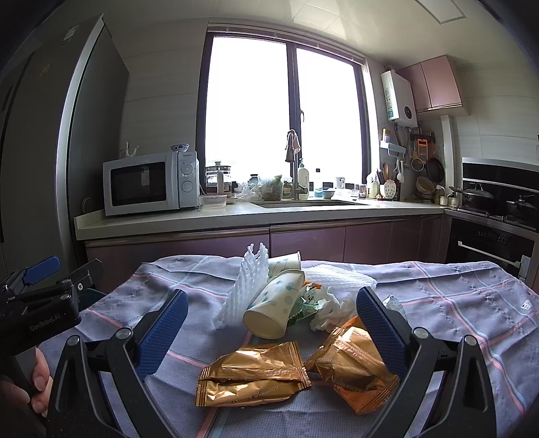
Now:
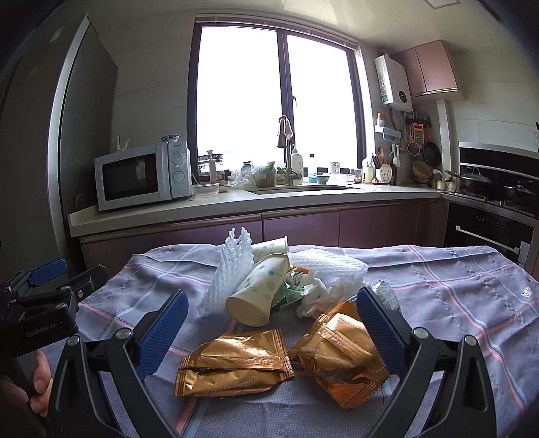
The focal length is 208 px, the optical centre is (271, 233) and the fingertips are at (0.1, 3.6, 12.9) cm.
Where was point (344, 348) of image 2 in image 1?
[360, 358]
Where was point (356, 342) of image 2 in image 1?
[370, 353]
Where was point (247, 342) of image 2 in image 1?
[265, 353]
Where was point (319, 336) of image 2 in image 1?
[336, 348]
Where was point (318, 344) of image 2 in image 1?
[335, 355]
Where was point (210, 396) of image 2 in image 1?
[231, 405]
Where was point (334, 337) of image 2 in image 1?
[350, 349]
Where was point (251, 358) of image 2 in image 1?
[271, 369]
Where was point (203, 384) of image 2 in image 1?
[225, 395]
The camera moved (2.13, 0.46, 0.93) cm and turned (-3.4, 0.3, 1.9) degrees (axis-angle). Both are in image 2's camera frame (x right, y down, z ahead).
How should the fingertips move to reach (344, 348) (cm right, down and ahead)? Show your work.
Same point in image 1: (360, 358)
Lens distortion: too large to triangulate
Depth ≈ 14.8 cm
Right of the camera ≈ 6.2 cm
Down from the camera ≈ 9.7 cm
Offset = (right, down, depth) - fingertips = (6.2, 9.7, 14.8) - (0.1, 3.6, 12.9) = (6.1, 6.1, 1.9) cm
Is that point where the fingertips would close? no
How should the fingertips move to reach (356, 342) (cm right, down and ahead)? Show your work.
Same point in image 1: (370, 353)
Lens distortion: too large to triangulate
Depth ≈ 15.1 cm
Right of the camera ≈ 7.4 cm
Down from the camera ≈ 9.4 cm
Offset = (right, down, depth) - fingertips = (7.4, 9.4, 15.1) - (0.1, 3.6, 12.9) = (7.3, 5.8, 2.2) cm
Is that point where the fingertips would close? no
